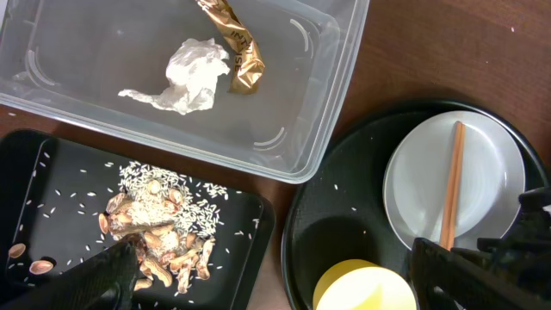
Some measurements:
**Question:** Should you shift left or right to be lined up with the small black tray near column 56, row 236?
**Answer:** left

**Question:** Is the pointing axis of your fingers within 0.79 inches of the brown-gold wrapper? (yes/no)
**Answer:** no

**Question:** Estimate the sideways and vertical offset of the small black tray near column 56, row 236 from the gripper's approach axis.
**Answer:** left 9.5 inches and down 5.6 inches

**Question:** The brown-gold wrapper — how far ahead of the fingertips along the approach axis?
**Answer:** about 8.9 inches

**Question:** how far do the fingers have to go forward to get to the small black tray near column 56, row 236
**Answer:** about 6.4 inches

